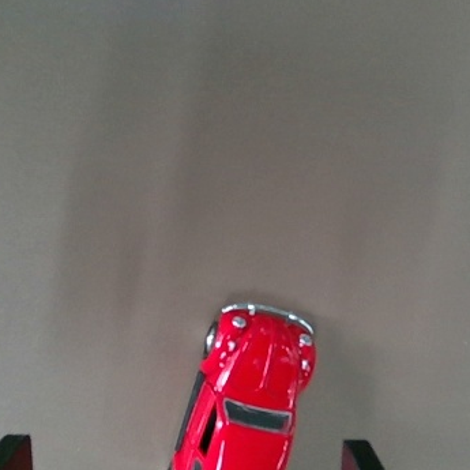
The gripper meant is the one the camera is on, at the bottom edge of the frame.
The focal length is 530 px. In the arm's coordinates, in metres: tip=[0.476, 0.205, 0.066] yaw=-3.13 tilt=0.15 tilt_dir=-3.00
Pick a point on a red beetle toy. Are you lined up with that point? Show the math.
Red beetle toy: pixel (239, 427)
Spot straight below the gripper: (177, 383)
Offset right in the image ≈ 0.021 m
Offset up in the image ≈ -0.007 m
Image right, in the arm's axes = (cos(yaw), sin(yaw)) = (cos(-3.13), sin(-3.13)) = (-1.000, -0.012)
Image up, in the arm's axes = (-sin(yaw), cos(yaw)) = (0.012, -1.000)
Move = offset right · image right + offset up · image up = 0.021 · (-1.000, -0.012) + (-0.007) · (0.012, -1.000) = (-0.021, 0.007) m
Target = tip + move = (0.476, 0.205) + (-0.021, 0.007) = (0.455, 0.212) m
Length of the move = √((-0.021)² + 0.007²) = 0.022 m
Lined up (within 0.02 m)? 0.022 ≥ 0.02, so no
